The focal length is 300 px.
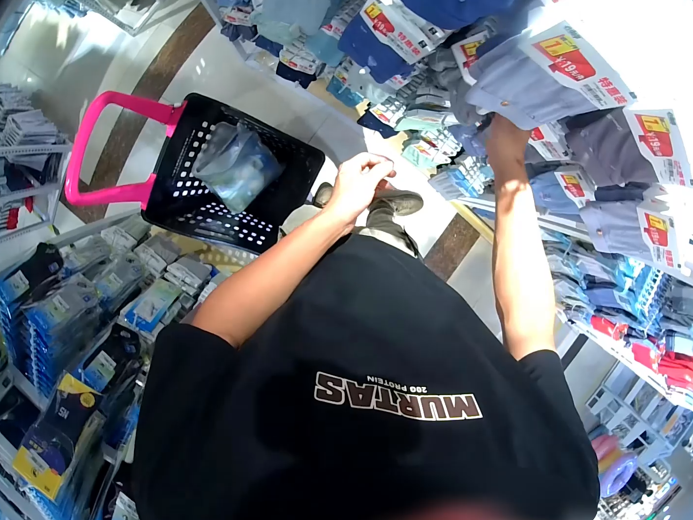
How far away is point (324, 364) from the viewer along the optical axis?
0.243 m

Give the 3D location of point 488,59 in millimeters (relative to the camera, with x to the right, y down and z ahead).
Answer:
(140, -214, 234)

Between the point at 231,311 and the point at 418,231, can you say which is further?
the point at 418,231

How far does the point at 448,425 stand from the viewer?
7.97 inches

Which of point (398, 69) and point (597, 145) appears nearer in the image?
point (597, 145)

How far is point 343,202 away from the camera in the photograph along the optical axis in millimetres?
397

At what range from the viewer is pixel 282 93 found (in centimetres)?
126.4

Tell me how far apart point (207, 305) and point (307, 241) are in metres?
0.156

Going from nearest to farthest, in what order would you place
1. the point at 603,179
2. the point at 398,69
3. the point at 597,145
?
1. the point at 597,145
2. the point at 603,179
3. the point at 398,69

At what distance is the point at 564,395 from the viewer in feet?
0.786

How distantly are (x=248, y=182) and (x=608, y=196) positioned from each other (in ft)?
3.816

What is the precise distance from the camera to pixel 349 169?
41.5 centimetres

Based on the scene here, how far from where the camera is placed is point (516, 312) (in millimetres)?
350

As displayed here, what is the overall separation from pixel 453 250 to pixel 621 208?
4.717ft

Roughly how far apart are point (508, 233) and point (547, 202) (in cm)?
31.1

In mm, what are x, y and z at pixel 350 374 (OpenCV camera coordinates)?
(3, 96, 239)

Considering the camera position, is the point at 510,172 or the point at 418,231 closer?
the point at 510,172

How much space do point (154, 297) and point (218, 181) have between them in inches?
20.41

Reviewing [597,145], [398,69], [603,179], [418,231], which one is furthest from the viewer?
[418,231]

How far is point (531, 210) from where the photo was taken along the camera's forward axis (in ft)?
1.149

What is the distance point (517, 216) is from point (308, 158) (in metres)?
1.110

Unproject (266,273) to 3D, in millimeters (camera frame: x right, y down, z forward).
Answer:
(-103, 16, 373)

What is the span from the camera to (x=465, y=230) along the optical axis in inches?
64.78
